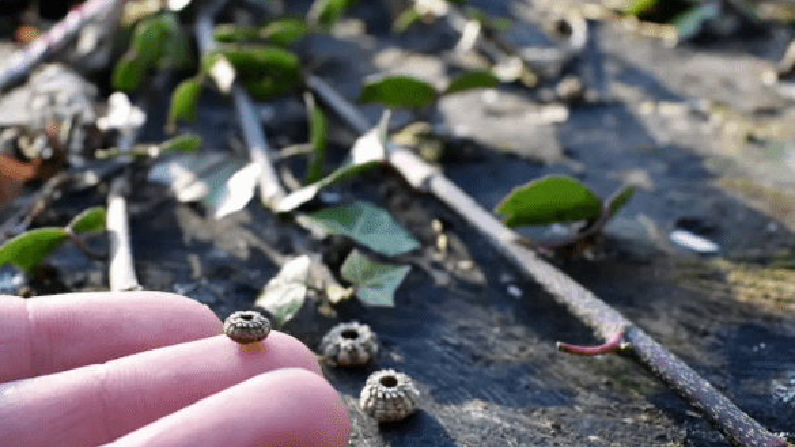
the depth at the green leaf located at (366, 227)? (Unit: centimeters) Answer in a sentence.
The camera is separated from the green leaf located at (366, 227) by 22.5 centimeters.
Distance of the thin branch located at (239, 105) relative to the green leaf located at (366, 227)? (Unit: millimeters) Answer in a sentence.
The green leaf located at (366, 227) and the thin branch located at (239, 105) sit about 59 millimeters from each other.
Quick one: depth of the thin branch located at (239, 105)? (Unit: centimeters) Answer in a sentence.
The estimated depth of the thin branch located at (239, 105) from the camera is 27.0 centimeters.
